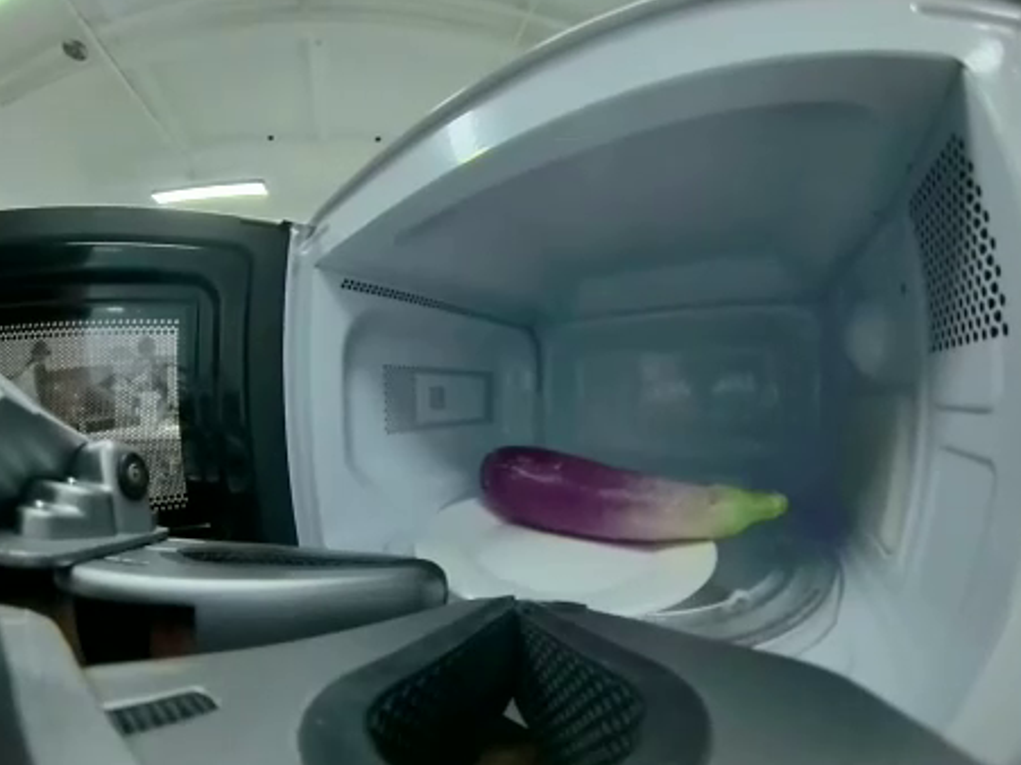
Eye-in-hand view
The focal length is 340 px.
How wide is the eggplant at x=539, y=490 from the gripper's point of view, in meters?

0.034

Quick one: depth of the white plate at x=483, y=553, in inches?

6.5

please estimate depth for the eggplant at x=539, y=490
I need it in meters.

0.187

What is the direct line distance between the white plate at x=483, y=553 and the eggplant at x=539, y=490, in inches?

1.8

